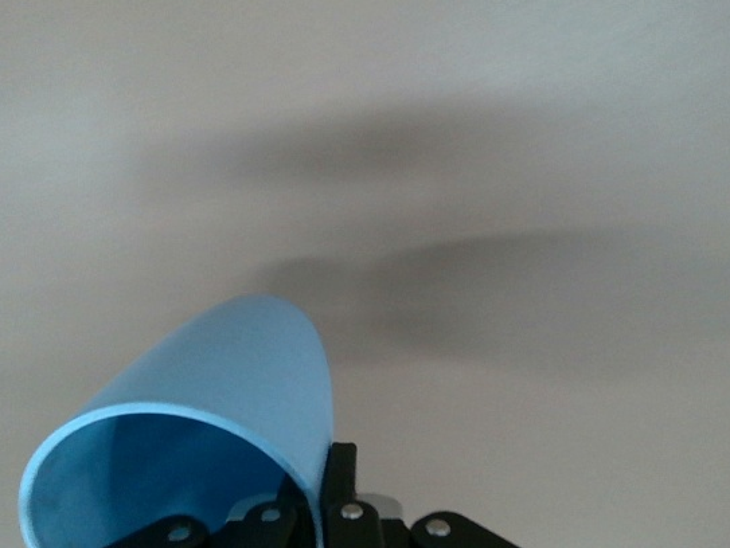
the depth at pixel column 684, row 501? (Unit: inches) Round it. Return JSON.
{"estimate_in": 11}
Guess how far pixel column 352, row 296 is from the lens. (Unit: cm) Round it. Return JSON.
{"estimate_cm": 27}
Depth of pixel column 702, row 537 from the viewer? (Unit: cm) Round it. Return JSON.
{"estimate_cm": 28}
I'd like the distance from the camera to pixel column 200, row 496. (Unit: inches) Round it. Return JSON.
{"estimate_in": 7}
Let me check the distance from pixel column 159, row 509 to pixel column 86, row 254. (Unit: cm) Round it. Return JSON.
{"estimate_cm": 19}
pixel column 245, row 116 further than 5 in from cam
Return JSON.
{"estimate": true}
